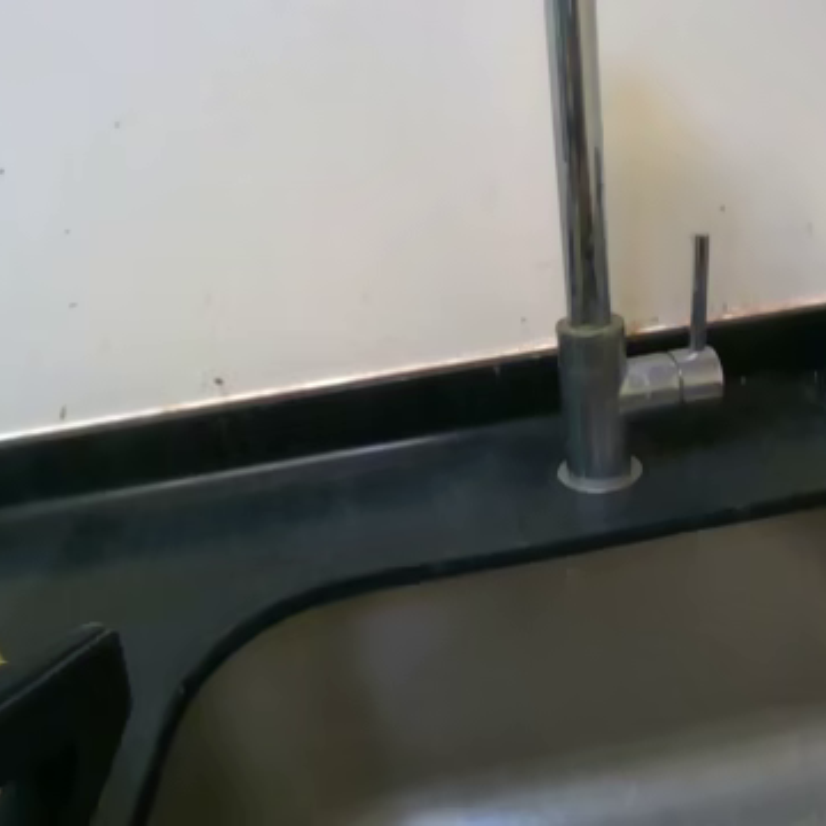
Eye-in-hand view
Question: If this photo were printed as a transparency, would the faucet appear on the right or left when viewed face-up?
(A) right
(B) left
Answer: A

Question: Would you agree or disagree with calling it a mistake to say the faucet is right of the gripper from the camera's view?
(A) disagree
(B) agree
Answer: A

